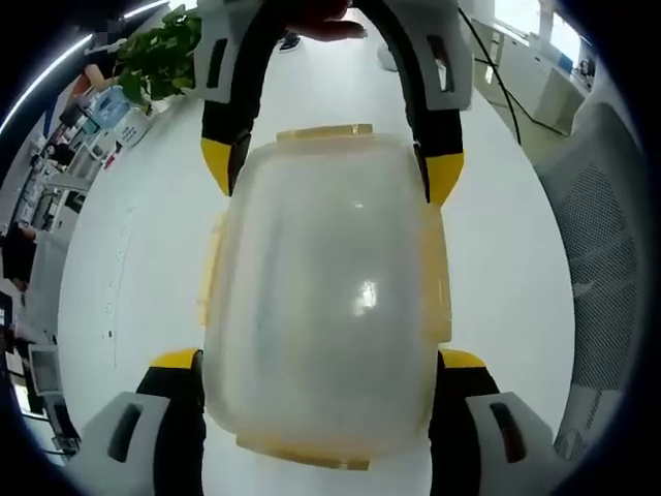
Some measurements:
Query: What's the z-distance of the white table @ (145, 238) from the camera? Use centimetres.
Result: about 22.4 centimetres
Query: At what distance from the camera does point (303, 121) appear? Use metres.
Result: about 0.238 metres
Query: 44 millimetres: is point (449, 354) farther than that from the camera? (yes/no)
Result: yes
